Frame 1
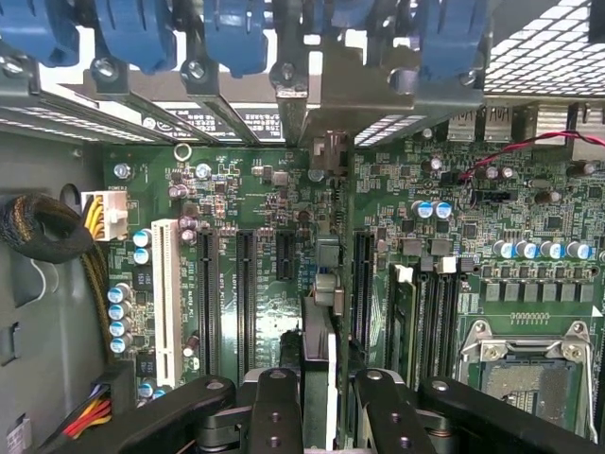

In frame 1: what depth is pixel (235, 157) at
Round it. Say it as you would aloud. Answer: eight inches
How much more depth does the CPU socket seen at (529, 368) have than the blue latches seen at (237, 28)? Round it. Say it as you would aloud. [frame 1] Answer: five inches
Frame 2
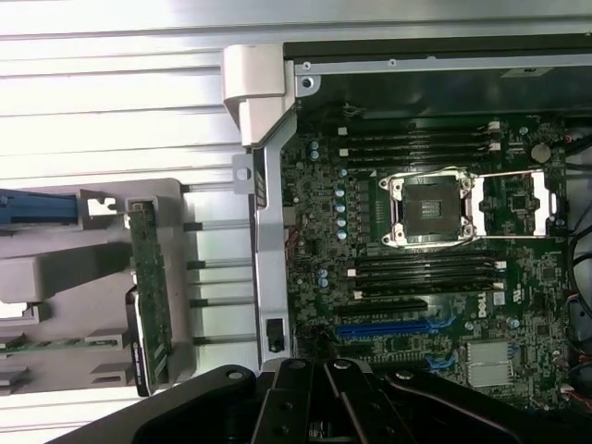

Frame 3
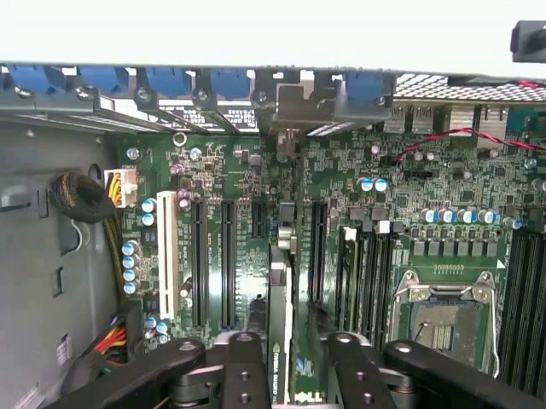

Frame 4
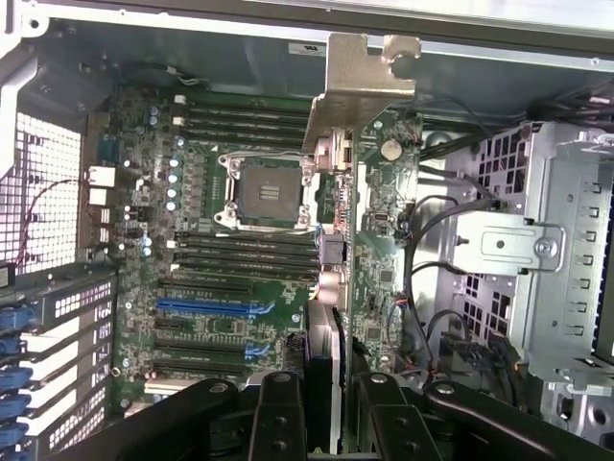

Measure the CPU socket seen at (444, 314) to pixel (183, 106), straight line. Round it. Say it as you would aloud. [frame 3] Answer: nine inches
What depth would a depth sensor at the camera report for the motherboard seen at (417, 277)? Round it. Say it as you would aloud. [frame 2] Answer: fourteen inches
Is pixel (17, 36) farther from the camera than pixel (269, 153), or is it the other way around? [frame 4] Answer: pixel (269, 153)
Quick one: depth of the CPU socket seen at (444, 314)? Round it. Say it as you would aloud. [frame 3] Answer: ten inches
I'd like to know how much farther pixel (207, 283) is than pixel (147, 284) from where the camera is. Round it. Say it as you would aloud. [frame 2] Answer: three inches
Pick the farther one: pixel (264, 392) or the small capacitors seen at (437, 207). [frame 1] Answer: the small capacitors seen at (437, 207)
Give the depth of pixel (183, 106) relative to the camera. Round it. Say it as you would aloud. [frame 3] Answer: five inches
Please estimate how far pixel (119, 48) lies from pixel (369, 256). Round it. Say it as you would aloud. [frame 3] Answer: eight inches
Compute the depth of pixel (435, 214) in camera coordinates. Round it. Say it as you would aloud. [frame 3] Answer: nine inches
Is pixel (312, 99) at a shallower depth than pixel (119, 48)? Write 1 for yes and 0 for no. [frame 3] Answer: 0
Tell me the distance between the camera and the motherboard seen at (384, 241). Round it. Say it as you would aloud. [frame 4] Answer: fifteen inches
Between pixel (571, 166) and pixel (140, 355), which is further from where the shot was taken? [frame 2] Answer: pixel (571, 166)
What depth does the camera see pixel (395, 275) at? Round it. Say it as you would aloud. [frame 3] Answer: nine inches
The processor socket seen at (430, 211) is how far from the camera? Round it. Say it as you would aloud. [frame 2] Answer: fourteen inches
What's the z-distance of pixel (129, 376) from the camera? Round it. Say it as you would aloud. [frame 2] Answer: fourteen inches
